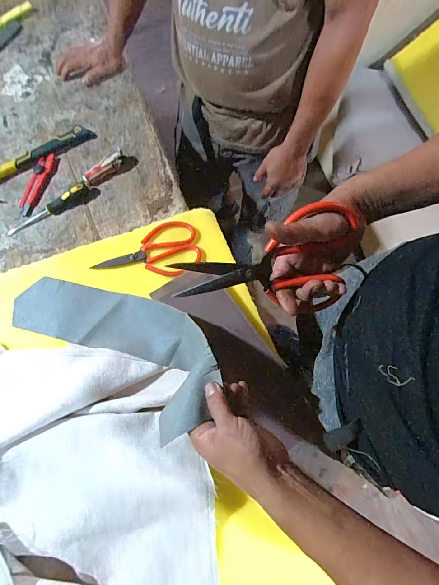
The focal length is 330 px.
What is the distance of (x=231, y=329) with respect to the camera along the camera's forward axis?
537 mm

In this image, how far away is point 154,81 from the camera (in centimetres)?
165.0

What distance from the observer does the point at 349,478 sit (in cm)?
47.3

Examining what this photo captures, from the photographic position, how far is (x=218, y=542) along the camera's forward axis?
0.439 meters

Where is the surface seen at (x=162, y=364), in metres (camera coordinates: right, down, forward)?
(-0.091, 0.114, 0.522)

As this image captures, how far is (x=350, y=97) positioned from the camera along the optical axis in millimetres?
1361

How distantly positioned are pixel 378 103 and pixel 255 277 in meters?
1.410

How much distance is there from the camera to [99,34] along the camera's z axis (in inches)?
31.92

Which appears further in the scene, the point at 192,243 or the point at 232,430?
the point at 192,243

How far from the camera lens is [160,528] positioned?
43.8 centimetres

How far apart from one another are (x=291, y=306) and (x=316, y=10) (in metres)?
0.453

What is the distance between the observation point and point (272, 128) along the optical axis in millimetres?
667

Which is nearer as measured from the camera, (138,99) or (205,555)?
(205,555)

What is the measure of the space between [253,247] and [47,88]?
913mm

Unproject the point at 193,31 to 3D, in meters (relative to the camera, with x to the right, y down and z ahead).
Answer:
(-0.043, -0.435, 0.547)

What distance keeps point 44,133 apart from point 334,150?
3.360 feet

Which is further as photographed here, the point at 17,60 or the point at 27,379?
the point at 17,60

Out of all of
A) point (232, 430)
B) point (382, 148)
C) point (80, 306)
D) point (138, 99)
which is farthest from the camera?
point (382, 148)

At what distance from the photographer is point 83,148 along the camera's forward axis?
2.393 feet

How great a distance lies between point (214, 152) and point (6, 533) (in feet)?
2.584

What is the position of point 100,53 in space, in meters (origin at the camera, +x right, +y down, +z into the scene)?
(-0.269, -0.538, 0.739)

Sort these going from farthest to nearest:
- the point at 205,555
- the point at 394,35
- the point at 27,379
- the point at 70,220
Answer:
1. the point at 394,35
2. the point at 70,220
3. the point at 27,379
4. the point at 205,555

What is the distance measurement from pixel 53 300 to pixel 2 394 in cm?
16.5
